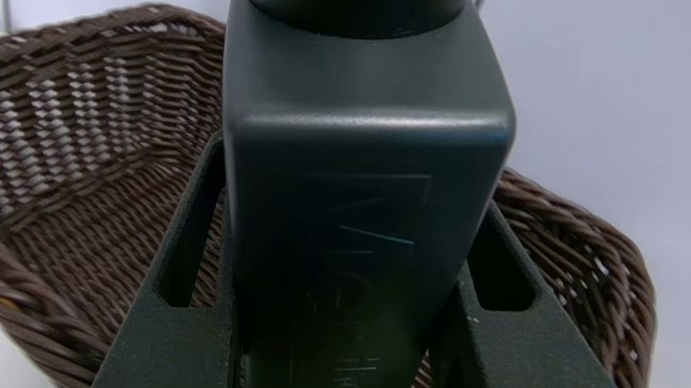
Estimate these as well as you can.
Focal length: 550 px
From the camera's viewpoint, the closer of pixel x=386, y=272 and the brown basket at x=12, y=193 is pixel x=386, y=272.
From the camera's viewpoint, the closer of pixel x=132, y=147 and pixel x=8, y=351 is pixel x=8, y=351.
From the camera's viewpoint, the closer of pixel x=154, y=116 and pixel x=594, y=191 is pixel x=594, y=191.
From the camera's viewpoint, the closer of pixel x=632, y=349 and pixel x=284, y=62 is pixel x=284, y=62.
